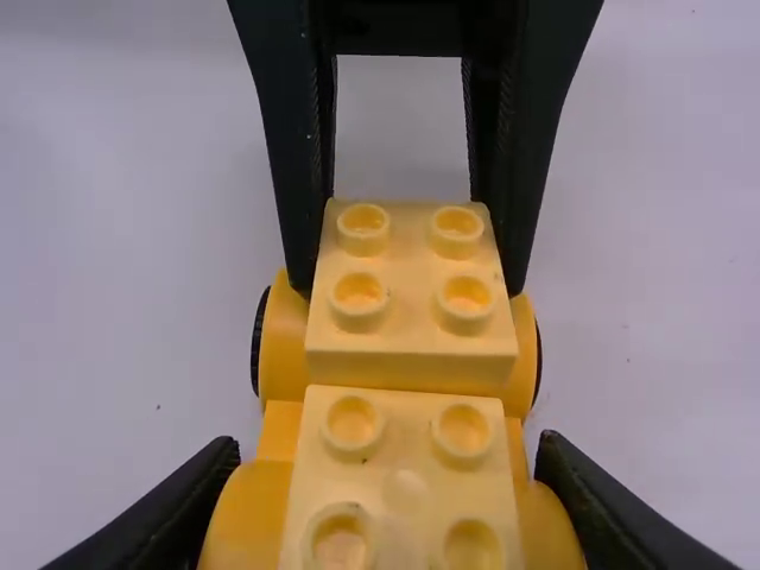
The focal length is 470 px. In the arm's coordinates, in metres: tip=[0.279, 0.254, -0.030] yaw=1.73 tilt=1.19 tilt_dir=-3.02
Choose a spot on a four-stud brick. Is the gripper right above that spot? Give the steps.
Four-stud brick: pixel (411, 341)
Going straight down, the gripper lands at: (384, 461)
Gap right in the picture ≈ 0.002 m
Gap up in the picture ≈ 0.006 m
Picture right, in the arm's axes = (cos(yaw), sin(yaw)) = (cos(1.73), sin(1.73)) = (-0.159, 0.987)
Picture up, in the arm's axes = (-sin(yaw), cos(yaw)) = (-0.987, -0.159)
Move = gap right × picture right + gap up × picture up = 0.002 × (-0.159, 0.987) + 0.006 × (-0.987, -0.159) = (-0.006, 0.001) m
New position = tip + move = (0.279, 0.254) + (-0.006, 0.001) = (0.273, 0.255) m
Length of the move = √((-0.006)² + 0.001²) = 0.006 m
Lined up (within 0.02 m)? 0.006 < 0.02, so yes
